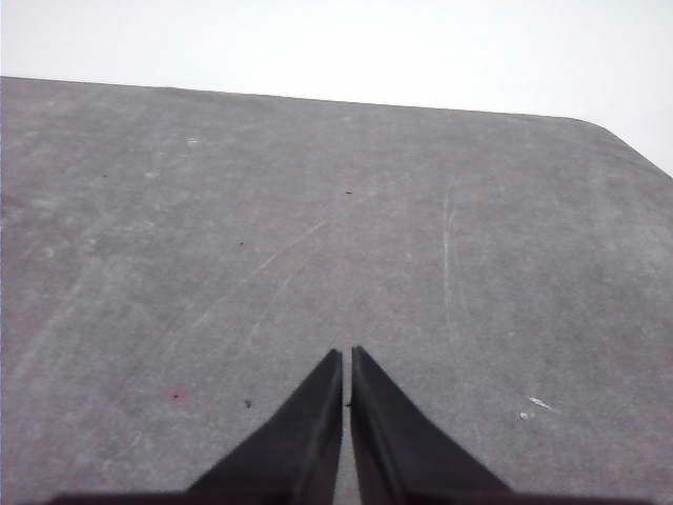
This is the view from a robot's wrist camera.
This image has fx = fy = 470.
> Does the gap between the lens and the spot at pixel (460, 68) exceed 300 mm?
yes
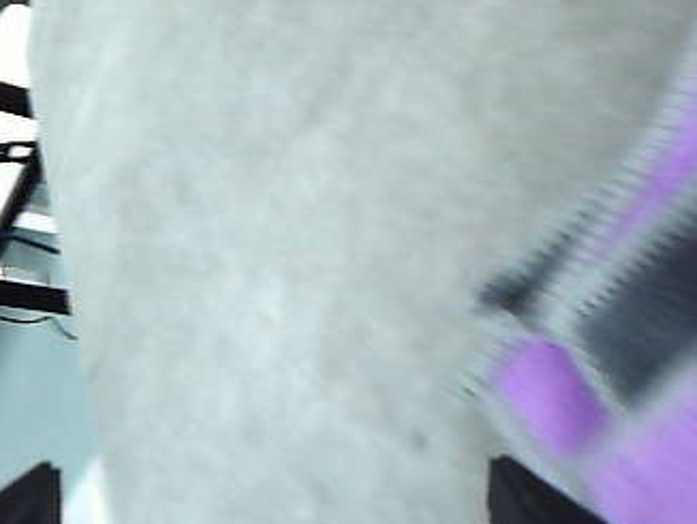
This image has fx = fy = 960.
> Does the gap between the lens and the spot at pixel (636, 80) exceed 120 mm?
yes
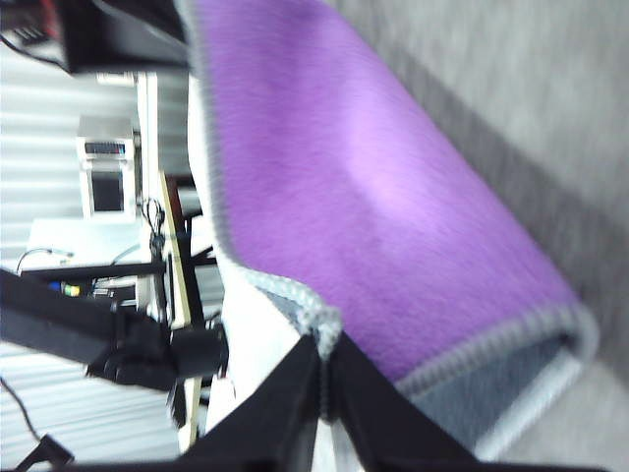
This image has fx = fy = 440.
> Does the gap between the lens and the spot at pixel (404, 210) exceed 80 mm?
yes
